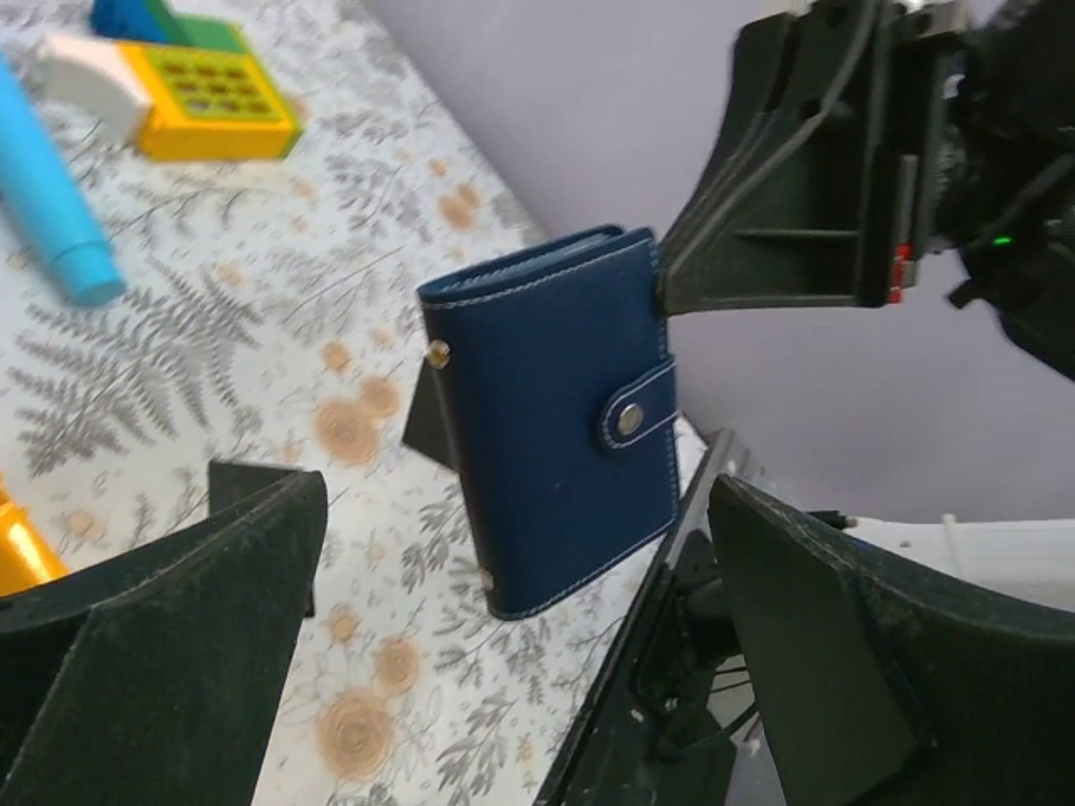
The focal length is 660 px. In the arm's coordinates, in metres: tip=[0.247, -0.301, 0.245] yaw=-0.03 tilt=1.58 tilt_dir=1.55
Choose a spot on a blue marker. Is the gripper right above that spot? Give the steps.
Blue marker: pixel (42, 197)
Going straight down, the gripper lands at: (175, 707)
Gap right in the image ≈ -0.145 m
Gap up in the image ≈ 0.201 m
Image right, in the arm's axes = (cos(yaw), sin(yaw)) = (cos(-0.03), sin(-0.03)) = (1.000, -0.030)
Image up, in the arm's axes = (-sin(yaw), cos(yaw)) = (0.030, 1.000)
Move = gap right × image right + gap up × image up = -0.145 × (1.000, -0.030) + 0.201 × (0.030, 1.000) = (-0.139, 0.205) m
Target = tip + move = (0.247, -0.301) + (-0.139, 0.205) = (0.108, -0.096) m
Length of the move = √((-0.139)² + 0.205²) = 0.248 m
Lined up (within 0.02 m)? 0.248 ≥ 0.02, so no
